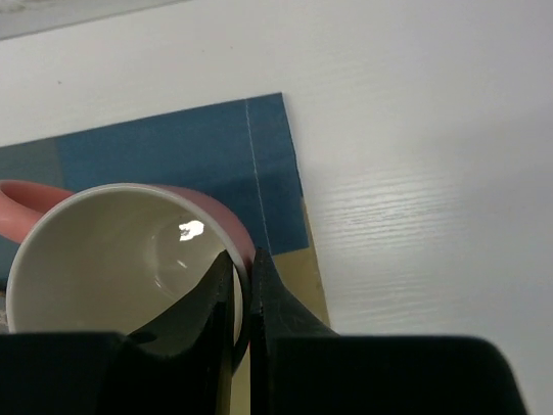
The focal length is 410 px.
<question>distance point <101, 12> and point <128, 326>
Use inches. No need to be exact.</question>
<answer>Close to 8 in.</answer>
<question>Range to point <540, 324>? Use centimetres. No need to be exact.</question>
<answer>Close to 24 cm.</answer>
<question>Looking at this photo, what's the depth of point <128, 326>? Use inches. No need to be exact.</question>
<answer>Maybe 7 in.</answer>
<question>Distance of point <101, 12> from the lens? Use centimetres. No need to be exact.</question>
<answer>It's 26 cm away.</answer>
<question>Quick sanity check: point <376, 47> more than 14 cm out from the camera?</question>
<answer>Yes.</answer>
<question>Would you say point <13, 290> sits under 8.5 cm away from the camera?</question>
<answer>No.</answer>
